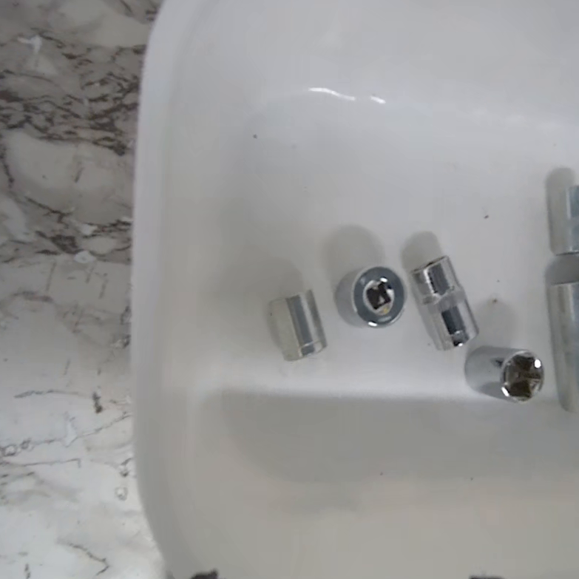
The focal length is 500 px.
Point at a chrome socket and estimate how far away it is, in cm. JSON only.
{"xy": [449, 317], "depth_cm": 19.1}
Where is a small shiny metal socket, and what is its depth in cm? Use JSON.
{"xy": [503, 373], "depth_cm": 17.3}
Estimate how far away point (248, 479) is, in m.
0.172
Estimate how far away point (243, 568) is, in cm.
13.1
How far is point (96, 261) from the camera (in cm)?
16.0
